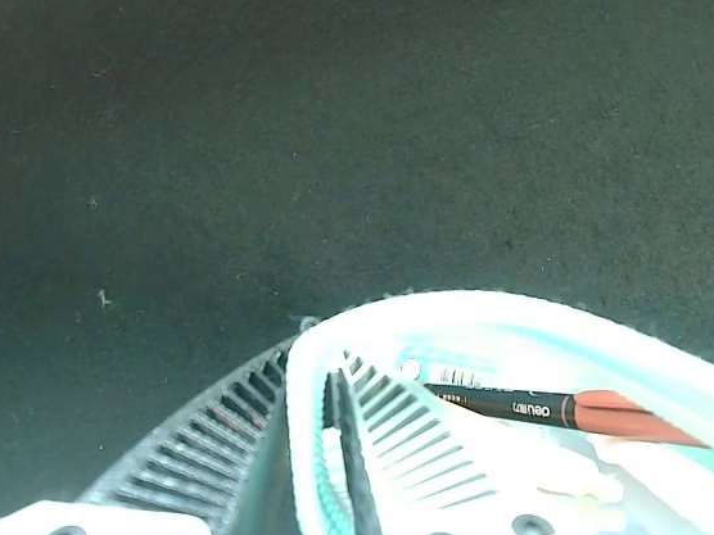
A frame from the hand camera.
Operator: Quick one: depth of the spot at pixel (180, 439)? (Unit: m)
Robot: 0.103 meters
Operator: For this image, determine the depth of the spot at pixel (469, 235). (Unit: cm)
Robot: 24.1 centimeters
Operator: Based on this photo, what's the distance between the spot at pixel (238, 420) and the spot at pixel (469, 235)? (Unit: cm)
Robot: 15.5 centimeters
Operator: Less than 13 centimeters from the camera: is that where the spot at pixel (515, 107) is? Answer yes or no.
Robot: no
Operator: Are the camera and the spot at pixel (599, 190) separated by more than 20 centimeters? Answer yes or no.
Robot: yes
